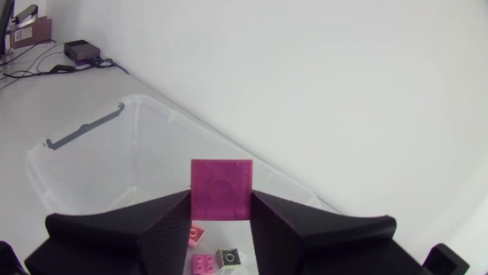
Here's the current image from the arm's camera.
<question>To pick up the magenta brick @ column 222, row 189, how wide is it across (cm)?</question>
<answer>To grasp the magenta brick @ column 222, row 189, the gripper must open about 3.1 centimetres.</answer>
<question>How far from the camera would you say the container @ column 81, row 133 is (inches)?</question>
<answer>The container @ column 81, row 133 appears at a camera distance of 7.9 inches.</answer>
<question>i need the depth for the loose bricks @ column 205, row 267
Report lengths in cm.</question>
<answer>The loose bricks @ column 205, row 267 lies at roughly 25.7 centimetres from the camera.</answer>
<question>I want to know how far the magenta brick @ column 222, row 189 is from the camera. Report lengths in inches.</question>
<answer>The estimated depth of the magenta brick @ column 222, row 189 from the camera is 3.9 inches.</answer>
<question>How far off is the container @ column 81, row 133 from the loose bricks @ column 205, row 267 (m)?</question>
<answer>The loose bricks @ column 205, row 267 and the container @ column 81, row 133 are 0.251 metres apart.</answer>
